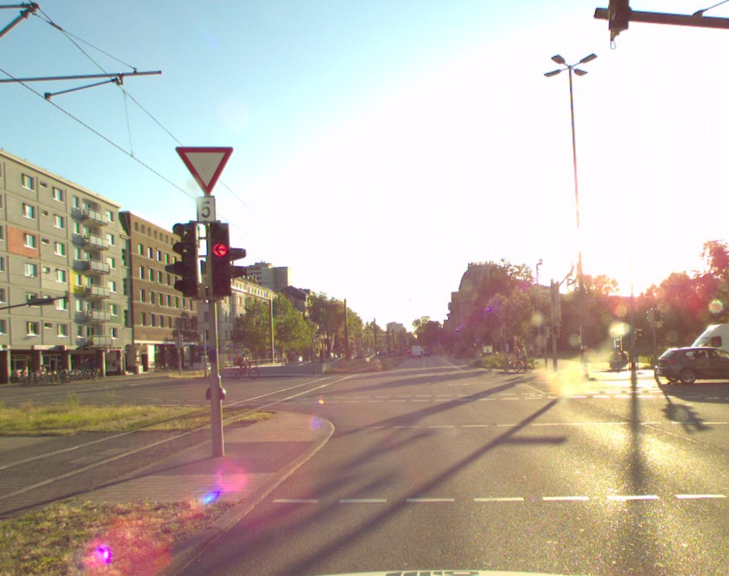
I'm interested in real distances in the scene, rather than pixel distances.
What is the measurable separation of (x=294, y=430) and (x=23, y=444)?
16.4 ft

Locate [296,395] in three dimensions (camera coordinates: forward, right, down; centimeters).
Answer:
(2189, -243, 404)

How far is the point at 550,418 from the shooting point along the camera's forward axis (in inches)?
476

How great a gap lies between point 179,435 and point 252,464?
459 cm

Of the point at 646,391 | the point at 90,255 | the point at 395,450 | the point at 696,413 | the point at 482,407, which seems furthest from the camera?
the point at 90,255

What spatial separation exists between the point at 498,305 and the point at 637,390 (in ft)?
163

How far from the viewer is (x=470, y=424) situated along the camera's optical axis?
11729 mm

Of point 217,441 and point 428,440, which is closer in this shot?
point 428,440

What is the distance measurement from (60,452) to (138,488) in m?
4.46

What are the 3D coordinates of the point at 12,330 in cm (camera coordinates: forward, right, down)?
(5706, -3179, 418)

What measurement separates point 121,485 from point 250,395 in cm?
1640

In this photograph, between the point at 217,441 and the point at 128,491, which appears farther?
the point at 217,441

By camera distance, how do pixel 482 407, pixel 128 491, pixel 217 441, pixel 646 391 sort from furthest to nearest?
pixel 646 391 > pixel 482 407 > pixel 217 441 > pixel 128 491

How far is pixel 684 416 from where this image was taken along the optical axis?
11.9 metres

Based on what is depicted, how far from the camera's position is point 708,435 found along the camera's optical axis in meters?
9.23

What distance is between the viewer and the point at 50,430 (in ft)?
42.8

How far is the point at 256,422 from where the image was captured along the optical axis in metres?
13.2

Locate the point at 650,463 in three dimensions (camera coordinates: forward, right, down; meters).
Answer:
(7.06, 3.74, 2.25)

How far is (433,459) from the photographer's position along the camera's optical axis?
798 cm

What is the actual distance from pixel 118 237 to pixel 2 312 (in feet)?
74.5

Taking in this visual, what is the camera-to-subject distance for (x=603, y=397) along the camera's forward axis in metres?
16.6

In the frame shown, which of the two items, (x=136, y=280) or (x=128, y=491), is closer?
(x=128, y=491)

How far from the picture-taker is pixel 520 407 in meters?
14.8
